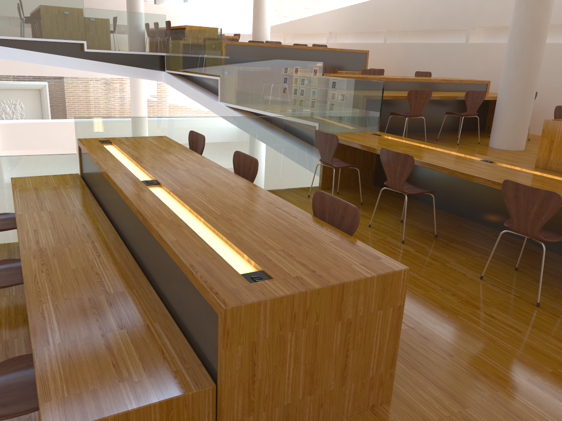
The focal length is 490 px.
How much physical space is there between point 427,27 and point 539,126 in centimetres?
309

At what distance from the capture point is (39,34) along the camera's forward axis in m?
9.17

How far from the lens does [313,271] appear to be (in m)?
1.77

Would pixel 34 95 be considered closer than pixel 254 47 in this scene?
No

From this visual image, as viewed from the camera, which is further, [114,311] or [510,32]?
[510,32]

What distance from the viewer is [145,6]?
46.1 feet

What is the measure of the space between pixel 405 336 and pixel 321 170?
9.55ft

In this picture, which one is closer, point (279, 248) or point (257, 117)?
point (279, 248)

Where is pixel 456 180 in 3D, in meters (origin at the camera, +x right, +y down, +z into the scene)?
(1.65, -0.28, 4.55)

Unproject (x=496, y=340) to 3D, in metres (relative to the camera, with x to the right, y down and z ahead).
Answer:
(1.12, 0.67, 2.52)

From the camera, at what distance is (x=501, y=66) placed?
26.6 feet

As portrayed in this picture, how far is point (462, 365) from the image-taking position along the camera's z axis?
2294mm

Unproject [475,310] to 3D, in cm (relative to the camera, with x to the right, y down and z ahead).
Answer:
(113, 58, 282)

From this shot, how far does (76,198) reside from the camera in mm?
3529

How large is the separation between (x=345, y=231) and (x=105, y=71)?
902cm

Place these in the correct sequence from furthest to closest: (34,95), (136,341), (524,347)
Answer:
(34,95), (524,347), (136,341)

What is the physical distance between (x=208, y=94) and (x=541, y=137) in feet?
21.3

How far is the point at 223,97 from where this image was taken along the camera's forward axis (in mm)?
8475

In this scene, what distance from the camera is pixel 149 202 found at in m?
2.49

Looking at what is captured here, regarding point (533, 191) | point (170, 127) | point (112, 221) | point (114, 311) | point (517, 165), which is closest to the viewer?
point (114, 311)

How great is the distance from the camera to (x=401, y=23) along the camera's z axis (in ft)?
32.8

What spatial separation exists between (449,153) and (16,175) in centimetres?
373

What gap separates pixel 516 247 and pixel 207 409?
3.09 metres
